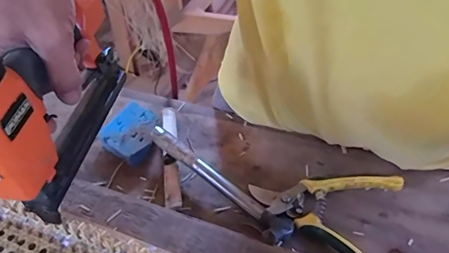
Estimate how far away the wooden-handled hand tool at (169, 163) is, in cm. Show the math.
Edges: (167, 107), (174, 210)
True size across the view ≈ 14.8 cm
Size in the image = √((174 - 167)² + (210 - 107)²) = 103 px
Focal length ≈ 400 px
Distance from the camera = focal length · true size / size in the image = 400 · 14.8 / 103 = 57.5 cm
